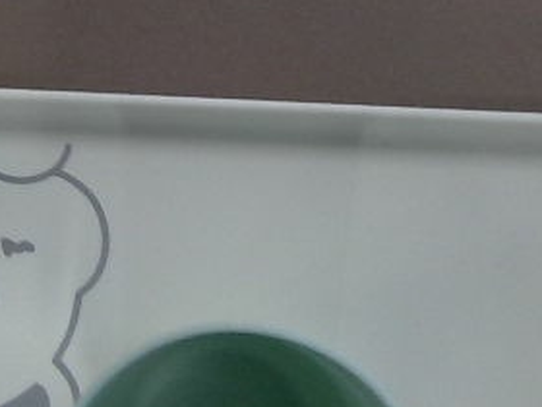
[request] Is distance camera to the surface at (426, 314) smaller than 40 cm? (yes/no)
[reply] Yes
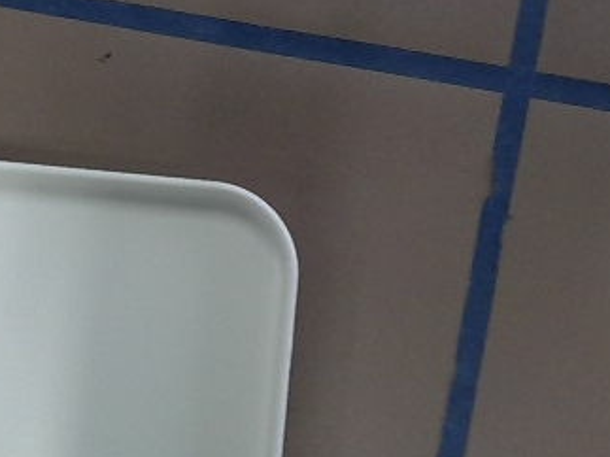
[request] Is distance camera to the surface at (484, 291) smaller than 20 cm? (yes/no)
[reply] No
